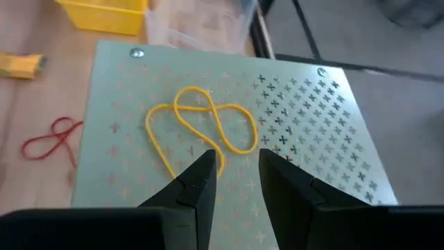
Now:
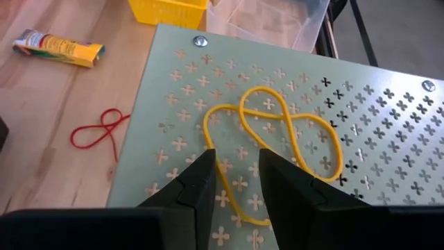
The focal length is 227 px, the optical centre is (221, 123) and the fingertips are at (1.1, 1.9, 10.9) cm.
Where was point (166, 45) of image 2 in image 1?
[109, 60]
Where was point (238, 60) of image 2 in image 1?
[171, 66]
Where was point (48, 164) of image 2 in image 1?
[3, 179]
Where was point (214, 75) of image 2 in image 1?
[152, 81]
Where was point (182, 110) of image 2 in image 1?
[127, 113]
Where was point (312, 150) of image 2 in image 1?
[234, 132]
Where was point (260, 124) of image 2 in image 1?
[192, 116]
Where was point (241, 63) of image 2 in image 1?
[173, 68]
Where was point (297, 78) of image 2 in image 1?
[220, 76]
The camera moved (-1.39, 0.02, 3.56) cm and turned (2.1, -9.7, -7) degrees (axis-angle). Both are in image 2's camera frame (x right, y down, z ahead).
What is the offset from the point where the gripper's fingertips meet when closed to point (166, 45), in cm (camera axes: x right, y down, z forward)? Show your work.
Match in image 1: (109, 60)
Lens distortion: small
With the camera's turn undone = (109, 60) rotated by (-2.1, 9.7, 7) degrees = (161, 62)
Shift in y = 62 - 45 = 17 px
Pixels from centre = 62 - 123 = -61 px
Depth = (focal length × move down - pixels from centre × move ahead) / shift = (227 × 0.02 - (-61) × 3.56) / 17 = (4.54 - (-217.16)) / 17 = 221.7 / 17 = 13.0 cm
Right of the camera = (x - centre x) × depth / focal length = (166 - 221) × 13.0 / 227 = -3.1 cm
Down from the camera = (y - centre y) × depth / focal length = (45 - 123) × 13.0 / 227 = -4.5 cm
From the fingertips = (right, down, depth) - fingertips = (-3.1, -4.5, 13.0) - (1.1, 1.9, 10.9) = (-4.2, -6.4, 2.1) cm
Would closing now pinch that exact spot? no
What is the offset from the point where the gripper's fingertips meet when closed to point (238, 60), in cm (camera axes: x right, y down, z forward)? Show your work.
Match in image 1: (171, 66)
Lens distortion: small
With the camera's turn undone = (171, 66) rotated by (-2.1, 9.7, 7) degrees = (217, 73)
Shift in x = 217 - 238 = -21 px
Pixels from centre = 217 - 221 = -4 px
Depth = (focal length × move right - pixels from centre × move ahead) / shift = (227 × (-1.39) - (-4) × 3.56) / (-21) = (-315.53 - (-14.24)) / (-21) = -301.29 / (-21) = 14.3 cm
Right of the camera = (x - centre x) × depth / focal length = (238 - 221) × 14.3 / 227 = 1.1 cm
Down from the camera = (y - centre y) × depth / focal length = (60 - 123) × 14.3 / 227 = -4.0 cm
From the fingertips = (right, down, depth) - fingertips = (1.1, -4.0, 14.3) - (1.1, 1.9, 10.9) = (0.0, -5.9, 3.4) cm
Would closing now pinch that exact spot? no
